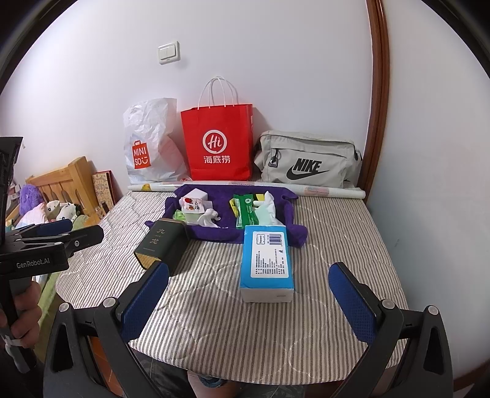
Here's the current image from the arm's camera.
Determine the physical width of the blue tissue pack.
~8.6 cm

